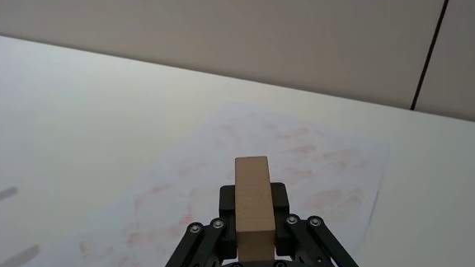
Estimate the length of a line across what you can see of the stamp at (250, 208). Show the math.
Actual size ~ 1.9 cm
Edges: (234, 210), (273, 207)
Size in pixels = sqrt((273 - 234)**2 + (210 - 207)**2) = 39 px
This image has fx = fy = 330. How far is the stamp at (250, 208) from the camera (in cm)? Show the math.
Distance = focal length * actual size / size in pixels = 330 * 1.9 / 39 = 16.1 cm
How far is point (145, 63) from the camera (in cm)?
53.3
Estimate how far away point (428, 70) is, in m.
0.400
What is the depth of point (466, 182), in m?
0.315
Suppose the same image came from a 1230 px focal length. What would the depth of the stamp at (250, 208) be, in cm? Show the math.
Distance = focal length * actual size / size in pixels = 1230 * 1.9 / 39 = 59.9 cm
